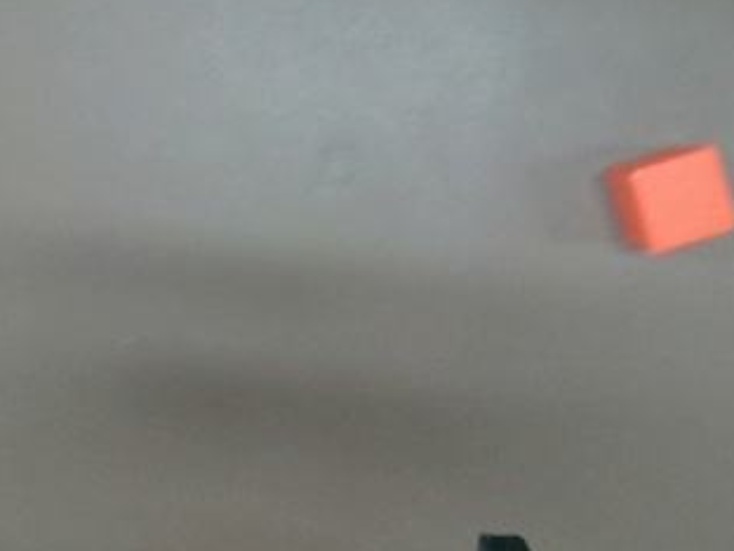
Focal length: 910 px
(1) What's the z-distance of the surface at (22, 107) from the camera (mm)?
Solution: About 551 millimetres.
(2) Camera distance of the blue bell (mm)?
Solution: No blue bell visible.
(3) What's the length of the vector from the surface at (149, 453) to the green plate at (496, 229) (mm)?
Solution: Not in the image.
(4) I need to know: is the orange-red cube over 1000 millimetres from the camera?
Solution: No.
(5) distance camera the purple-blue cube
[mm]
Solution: Purple-blue cube not found.
